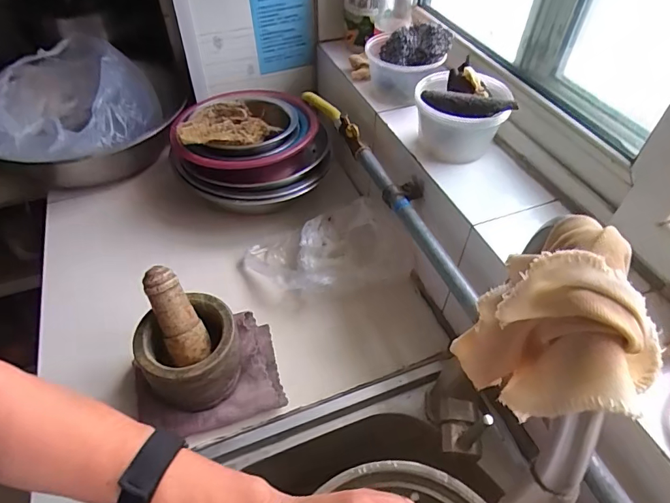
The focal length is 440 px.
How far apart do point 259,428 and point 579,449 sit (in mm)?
394

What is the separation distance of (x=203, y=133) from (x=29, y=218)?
2.197 ft

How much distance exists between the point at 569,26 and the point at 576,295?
18.88 inches

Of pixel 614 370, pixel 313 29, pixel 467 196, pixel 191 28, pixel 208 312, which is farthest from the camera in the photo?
pixel 313 29

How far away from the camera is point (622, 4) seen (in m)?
0.507

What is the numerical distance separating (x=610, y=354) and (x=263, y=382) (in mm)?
426

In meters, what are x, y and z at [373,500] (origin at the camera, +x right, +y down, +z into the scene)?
(0.026, 0.167, 0.296)

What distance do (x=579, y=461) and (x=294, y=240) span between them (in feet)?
1.780

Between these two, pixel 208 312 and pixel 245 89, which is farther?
pixel 245 89

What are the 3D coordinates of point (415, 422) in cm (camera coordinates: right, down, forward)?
(9.6, 20.4, 52.7)

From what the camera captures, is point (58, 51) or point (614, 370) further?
point (58, 51)

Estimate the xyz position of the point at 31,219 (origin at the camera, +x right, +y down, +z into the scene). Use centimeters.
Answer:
(-73.0, -7.6, 106.5)

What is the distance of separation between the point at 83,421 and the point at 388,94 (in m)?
0.611

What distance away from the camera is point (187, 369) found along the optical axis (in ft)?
1.459

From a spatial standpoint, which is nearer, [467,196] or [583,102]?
[583,102]

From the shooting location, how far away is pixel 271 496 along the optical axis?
31.3 cm

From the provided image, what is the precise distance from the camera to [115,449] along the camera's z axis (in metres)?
0.304

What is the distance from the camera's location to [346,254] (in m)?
0.650

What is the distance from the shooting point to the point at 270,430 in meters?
0.507

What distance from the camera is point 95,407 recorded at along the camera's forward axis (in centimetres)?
32.5

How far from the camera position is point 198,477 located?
0.311 m

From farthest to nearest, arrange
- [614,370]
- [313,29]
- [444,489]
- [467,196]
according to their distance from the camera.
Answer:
[313,29] → [467,196] → [444,489] → [614,370]

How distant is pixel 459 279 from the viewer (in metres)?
0.477
